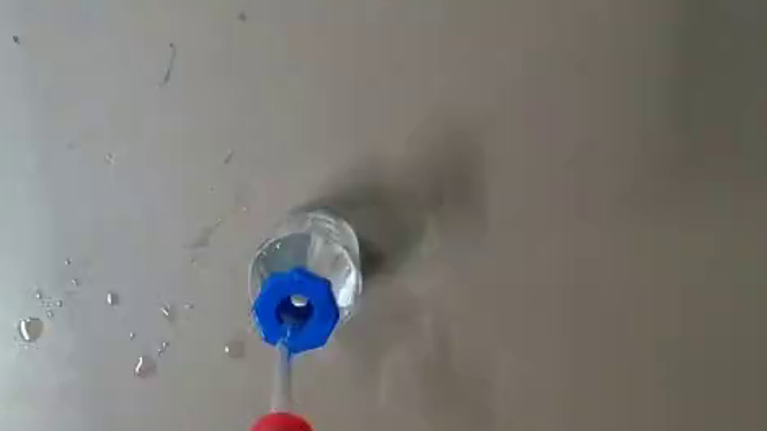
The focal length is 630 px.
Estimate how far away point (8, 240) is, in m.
0.372
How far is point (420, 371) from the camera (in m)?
0.383
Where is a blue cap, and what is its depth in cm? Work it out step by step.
Location: (307, 324)
Endpoints: (260, 292), (333, 329)
Span in the image = √((333 - 260)² + (329 - 292)²) = 82 px
True span ≈ 3.4 cm
Depth = focal length · true span / span in the image = 630 · 3.4 / 82 = 26.1 cm
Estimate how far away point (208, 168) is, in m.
0.358
